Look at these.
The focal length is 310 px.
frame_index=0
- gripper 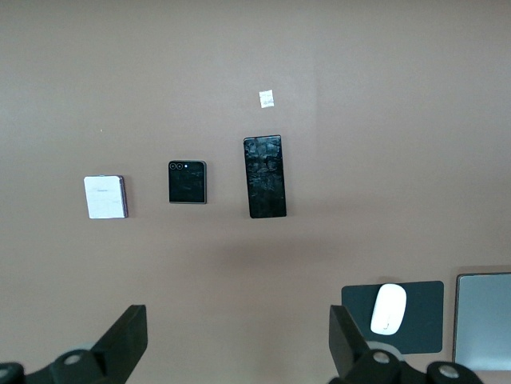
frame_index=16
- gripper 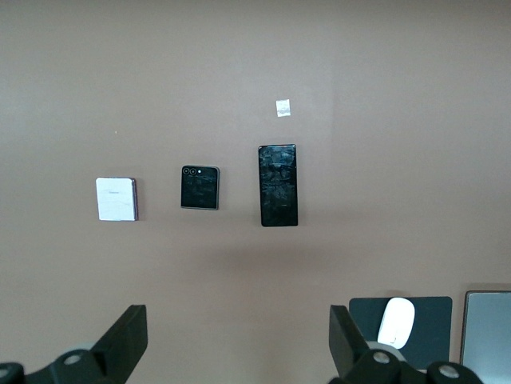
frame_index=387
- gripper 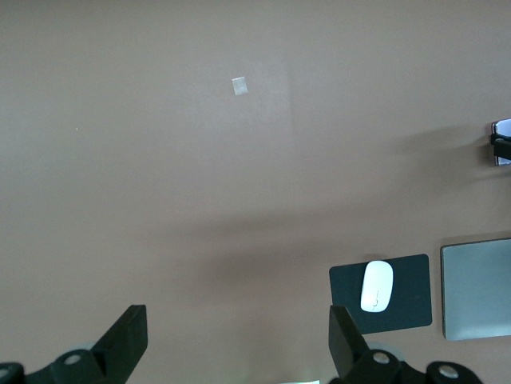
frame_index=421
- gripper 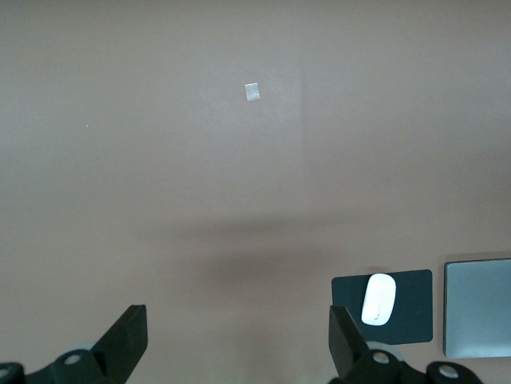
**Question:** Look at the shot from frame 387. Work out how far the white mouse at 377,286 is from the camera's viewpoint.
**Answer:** about 62.9 centimeters

